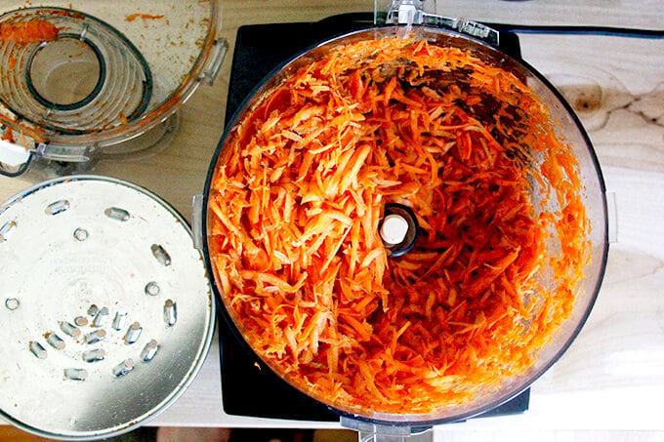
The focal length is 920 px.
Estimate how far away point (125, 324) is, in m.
0.589
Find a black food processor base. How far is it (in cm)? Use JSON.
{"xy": [233, 352], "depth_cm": 58.5}
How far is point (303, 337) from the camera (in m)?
0.568
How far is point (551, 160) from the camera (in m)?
0.577
